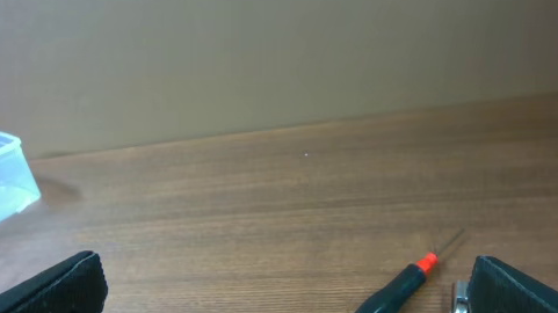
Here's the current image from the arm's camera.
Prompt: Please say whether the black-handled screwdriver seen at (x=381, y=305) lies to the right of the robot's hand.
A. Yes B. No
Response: A. Yes

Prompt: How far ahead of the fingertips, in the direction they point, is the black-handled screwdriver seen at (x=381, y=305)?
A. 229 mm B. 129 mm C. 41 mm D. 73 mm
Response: B. 129 mm

